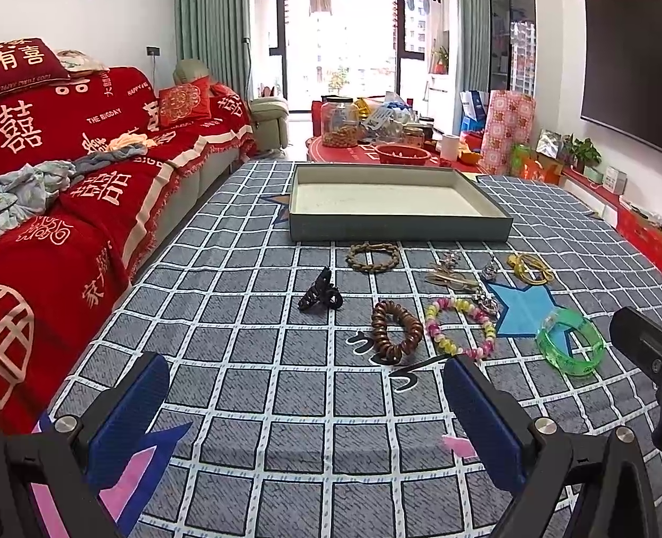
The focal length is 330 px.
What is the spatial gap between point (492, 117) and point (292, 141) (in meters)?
2.044

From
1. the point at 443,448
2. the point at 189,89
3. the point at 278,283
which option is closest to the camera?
the point at 443,448

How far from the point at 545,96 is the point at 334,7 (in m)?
3.091

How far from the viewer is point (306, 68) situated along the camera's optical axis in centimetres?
408.3

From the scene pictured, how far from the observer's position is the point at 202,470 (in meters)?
0.155

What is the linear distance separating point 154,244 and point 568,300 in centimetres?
114.5

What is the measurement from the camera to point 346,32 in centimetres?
373.8

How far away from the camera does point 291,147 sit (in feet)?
10.049

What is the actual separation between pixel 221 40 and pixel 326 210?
3397 mm

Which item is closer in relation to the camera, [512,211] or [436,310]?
[436,310]

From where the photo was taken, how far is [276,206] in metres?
0.470

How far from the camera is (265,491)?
0.149 meters

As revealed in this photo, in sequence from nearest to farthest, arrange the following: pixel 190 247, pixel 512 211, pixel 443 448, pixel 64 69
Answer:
pixel 443 448, pixel 190 247, pixel 512 211, pixel 64 69

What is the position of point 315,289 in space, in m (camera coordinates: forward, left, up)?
(0.280, 0.013, -0.018)

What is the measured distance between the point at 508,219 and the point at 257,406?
36.4 centimetres

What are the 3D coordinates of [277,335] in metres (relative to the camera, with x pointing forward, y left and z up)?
(0.255, 0.042, -0.053)

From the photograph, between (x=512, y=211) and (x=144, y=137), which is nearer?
(x=512, y=211)

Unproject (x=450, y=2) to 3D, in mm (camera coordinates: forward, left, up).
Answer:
(2740, -1510, 3127)

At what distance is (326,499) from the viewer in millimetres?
146

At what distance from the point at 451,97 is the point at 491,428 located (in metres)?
3.967

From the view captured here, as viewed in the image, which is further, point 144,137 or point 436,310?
point 144,137

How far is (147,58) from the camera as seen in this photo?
2119mm

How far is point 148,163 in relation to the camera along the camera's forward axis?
107.6 centimetres
